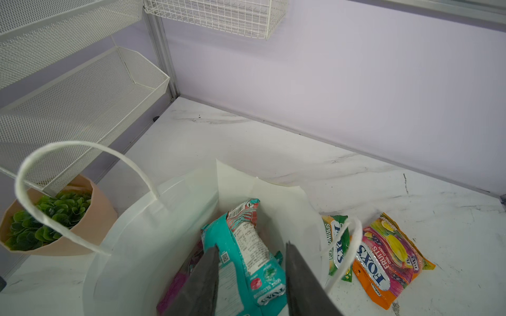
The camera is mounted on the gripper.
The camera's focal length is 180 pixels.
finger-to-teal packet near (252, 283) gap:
17 cm
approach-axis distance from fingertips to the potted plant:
19 cm
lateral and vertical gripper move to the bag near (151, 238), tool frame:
left 13 cm; down 11 cm
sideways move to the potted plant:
left 32 cm
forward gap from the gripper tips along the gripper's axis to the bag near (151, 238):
9 cm
